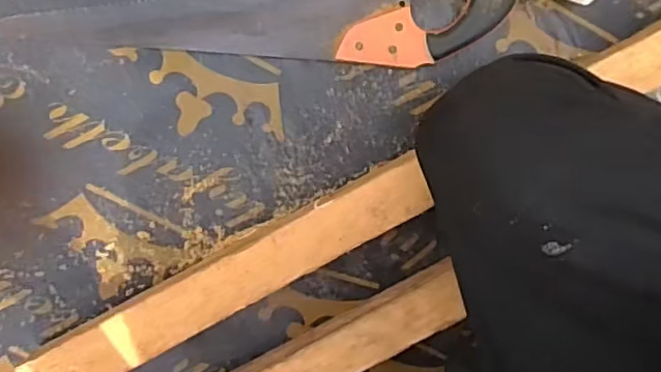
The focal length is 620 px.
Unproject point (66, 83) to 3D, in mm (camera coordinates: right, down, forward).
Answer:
(-242, -96, 597)

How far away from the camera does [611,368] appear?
36.7cm

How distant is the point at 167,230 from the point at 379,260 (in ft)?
0.681

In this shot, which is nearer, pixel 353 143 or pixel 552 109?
pixel 552 109

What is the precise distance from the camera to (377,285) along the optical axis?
0.615 metres

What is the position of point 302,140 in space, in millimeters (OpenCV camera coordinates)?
(-25, -44, 602)

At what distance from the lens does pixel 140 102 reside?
23.53 inches

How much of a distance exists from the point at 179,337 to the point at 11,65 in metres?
0.294

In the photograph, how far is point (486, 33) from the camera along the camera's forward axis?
1.898 ft

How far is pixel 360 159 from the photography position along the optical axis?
1.987 feet

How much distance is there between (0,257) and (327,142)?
33.2cm

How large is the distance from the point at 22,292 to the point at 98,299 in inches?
2.92

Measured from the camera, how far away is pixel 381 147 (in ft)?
1.970

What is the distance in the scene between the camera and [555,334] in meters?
0.383

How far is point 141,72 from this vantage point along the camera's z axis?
0.594 metres

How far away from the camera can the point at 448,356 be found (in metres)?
0.628

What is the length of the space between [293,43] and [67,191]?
0.842 ft

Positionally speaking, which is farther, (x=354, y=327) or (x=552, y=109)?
(x=354, y=327)

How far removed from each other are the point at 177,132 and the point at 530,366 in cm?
38.2

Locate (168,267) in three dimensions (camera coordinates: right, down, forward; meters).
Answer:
(-0.156, 0.080, 0.624)
